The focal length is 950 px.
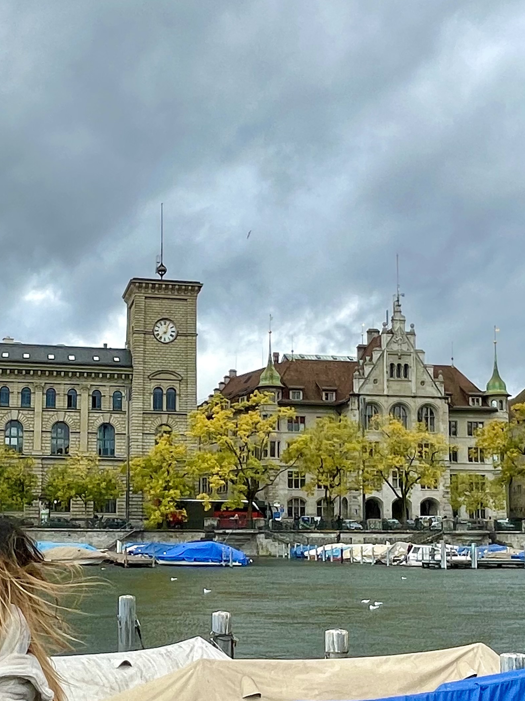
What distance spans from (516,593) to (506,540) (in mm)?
37324

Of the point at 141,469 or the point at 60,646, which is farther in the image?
the point at 141,469

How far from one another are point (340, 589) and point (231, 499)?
108 feet

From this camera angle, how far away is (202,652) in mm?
12741

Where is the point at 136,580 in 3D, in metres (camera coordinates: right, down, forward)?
(-6.61, 12.10, 48.42)

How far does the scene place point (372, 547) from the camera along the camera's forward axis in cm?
6801

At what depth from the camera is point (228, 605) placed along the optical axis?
112 ft

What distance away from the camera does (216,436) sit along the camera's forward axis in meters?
74.2

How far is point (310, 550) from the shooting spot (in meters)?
69.6

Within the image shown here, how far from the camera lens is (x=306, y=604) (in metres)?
35.0

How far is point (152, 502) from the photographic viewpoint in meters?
77.5

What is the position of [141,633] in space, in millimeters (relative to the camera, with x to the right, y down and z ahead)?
(-3073, 7228, 23417)

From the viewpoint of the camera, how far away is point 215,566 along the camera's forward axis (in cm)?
6199

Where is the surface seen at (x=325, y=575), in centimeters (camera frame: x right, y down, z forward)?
(356, 1267, 5250)

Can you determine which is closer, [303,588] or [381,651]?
[381,651]

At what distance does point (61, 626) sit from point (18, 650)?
367mm

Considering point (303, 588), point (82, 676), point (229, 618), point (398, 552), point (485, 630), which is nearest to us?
point (82, 676)

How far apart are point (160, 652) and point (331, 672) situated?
8.73ft

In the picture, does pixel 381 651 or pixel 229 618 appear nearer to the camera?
pixel 229 618

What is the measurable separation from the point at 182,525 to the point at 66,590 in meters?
72.2

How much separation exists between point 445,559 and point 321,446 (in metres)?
18.8

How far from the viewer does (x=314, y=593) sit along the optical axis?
131 feet

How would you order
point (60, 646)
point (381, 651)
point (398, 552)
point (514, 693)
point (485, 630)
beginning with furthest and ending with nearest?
point (398, 552)
point (485, 630)
point (381, 651)
point (514, 693)
point (60, 646)
